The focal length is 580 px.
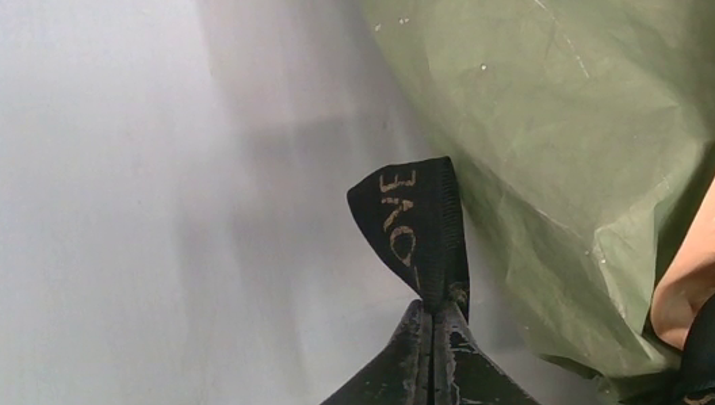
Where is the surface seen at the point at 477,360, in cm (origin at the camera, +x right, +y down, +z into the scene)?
(2.1, 2.8, 9.9)

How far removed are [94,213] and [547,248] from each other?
0.140 m

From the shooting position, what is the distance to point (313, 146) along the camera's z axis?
0.208 metres

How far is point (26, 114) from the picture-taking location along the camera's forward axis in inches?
7.93

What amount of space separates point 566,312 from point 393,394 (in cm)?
7.8

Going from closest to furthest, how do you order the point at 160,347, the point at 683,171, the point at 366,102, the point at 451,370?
the point at 451,370 → the point at 683,171 → the point at 160,347 → the point at 366,102

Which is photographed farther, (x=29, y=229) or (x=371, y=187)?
(x=29, y=229)

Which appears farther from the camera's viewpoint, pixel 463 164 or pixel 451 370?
pixel 463 164

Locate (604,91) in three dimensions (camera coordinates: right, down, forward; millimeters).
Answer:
(63, -29, 143)

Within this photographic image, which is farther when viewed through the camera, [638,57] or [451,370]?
[638,57]

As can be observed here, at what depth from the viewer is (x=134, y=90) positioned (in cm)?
20.7

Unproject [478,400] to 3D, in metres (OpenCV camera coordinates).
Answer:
(0.018, 0.029, 0.081)

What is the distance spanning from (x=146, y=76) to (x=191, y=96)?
16mm

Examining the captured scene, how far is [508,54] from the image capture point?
0.150 m

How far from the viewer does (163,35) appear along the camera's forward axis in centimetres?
21.4

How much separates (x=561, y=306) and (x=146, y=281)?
0.415ft

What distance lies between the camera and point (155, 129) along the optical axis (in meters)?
0.204

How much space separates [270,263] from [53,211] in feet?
0.219

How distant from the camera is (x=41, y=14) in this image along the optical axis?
0.211 meters

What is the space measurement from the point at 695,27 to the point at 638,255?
6.8 centimetres

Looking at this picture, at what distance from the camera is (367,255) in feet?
0.655

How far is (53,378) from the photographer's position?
0.180 meters

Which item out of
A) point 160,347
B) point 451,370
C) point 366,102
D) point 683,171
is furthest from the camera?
point 366,102
